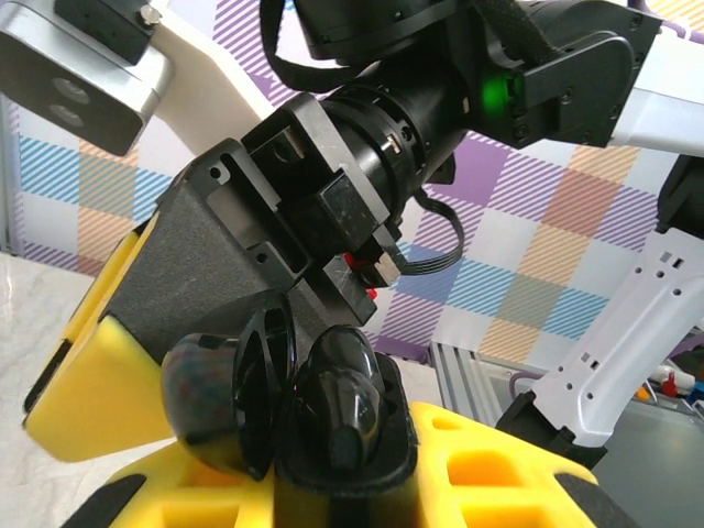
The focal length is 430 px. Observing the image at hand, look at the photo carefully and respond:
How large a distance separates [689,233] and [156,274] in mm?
392

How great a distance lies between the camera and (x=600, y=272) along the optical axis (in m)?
0.689

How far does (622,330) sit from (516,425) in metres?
0.131

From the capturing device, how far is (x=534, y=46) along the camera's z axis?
167 millimetres

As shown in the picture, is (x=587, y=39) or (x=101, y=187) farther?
(x=101, y=187)

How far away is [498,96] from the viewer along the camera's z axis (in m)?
0.183

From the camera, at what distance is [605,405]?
14.48 inches

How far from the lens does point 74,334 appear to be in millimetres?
126

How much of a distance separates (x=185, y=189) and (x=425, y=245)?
0.604 meters

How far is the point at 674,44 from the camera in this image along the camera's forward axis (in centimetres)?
20.3

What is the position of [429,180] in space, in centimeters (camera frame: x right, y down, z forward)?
(4.4, -4.4, 22.6)

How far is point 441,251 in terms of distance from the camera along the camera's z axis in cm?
69.0

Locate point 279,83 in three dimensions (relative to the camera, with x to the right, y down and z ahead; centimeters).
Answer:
(-9.2, -25.5, 60.1)

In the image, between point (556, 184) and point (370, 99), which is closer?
point (370, 99)

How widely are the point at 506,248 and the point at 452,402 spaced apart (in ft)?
0.827

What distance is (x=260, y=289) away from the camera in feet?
0.368

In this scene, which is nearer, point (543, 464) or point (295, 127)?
point (543, 464)

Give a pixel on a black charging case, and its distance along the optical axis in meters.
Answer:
[341, 415], 0.058 meters
